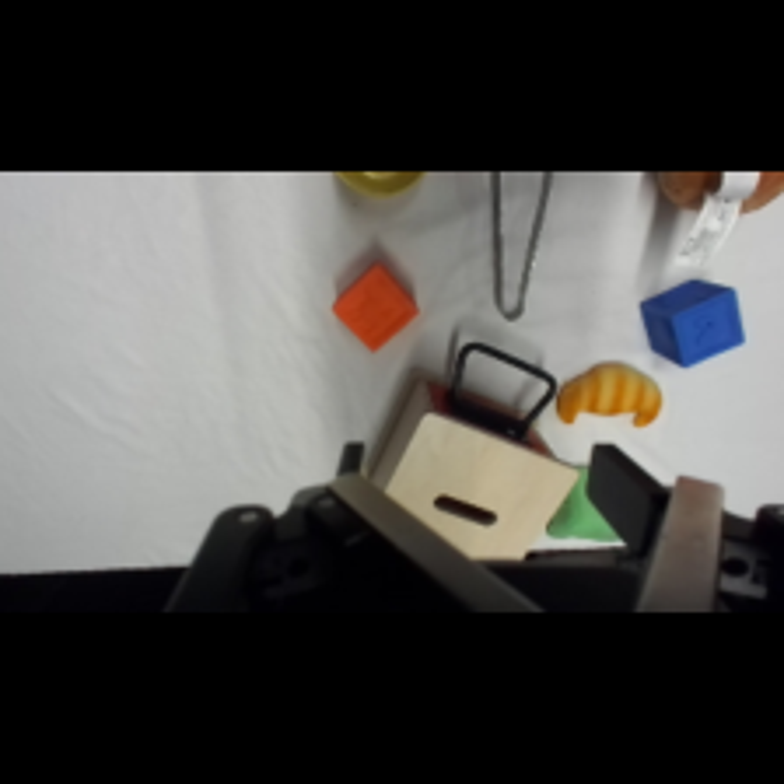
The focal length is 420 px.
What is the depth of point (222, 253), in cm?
40.4
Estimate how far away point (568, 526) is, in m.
0.504
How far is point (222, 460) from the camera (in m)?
0.491
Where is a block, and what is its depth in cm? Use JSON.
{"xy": [691, 323], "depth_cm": 38.7}
